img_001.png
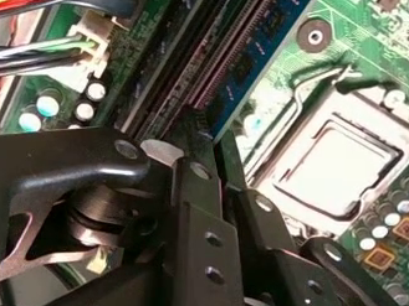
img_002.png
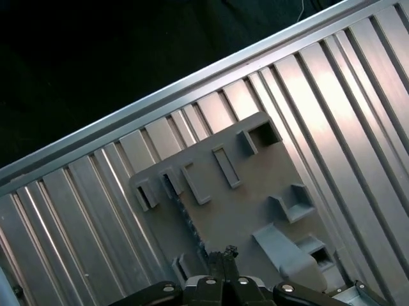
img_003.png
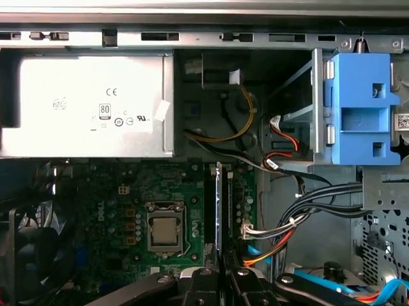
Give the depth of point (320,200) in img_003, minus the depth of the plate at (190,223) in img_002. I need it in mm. -46 millimeters
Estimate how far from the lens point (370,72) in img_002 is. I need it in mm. approx. 350 millimeters
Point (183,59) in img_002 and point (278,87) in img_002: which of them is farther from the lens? point (183,59) in img_002
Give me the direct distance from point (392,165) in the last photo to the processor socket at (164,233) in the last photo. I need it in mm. approx. 253 millimeters
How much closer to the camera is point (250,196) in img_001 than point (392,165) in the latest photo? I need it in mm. 55 millimeters
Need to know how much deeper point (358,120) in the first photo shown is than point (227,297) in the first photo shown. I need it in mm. approx. 101 millimeters
